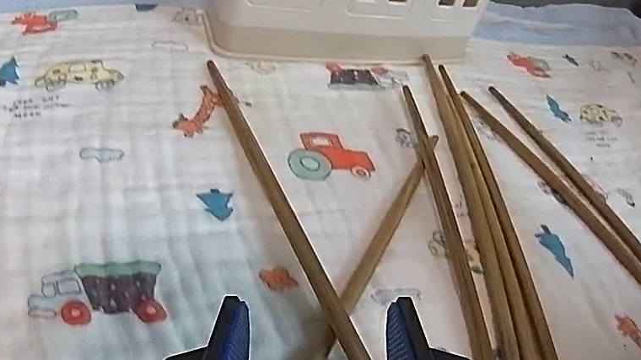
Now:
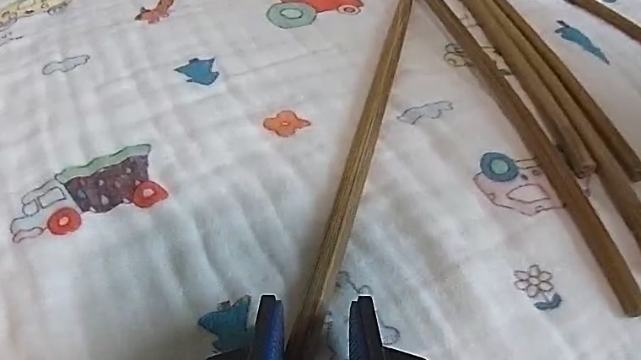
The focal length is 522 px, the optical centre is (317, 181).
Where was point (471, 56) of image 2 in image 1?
[451, 248]
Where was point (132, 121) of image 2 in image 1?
[150, 236]
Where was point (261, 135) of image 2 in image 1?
[254, 283]
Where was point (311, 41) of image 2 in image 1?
[320, 199]
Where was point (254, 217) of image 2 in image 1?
hidden
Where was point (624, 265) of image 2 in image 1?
out of view
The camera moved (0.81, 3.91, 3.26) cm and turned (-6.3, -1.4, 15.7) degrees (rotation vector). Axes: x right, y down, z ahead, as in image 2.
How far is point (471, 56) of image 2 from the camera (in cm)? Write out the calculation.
In image 1: (451, 248)
Lens distortion: too large to triangulate
Estimated depth: about 20.7 cm
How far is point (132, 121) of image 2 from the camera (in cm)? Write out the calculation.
In image 1: (150, 236)
Lens distortion: too large to triangulate
Estimated depth: about 18.0 cm
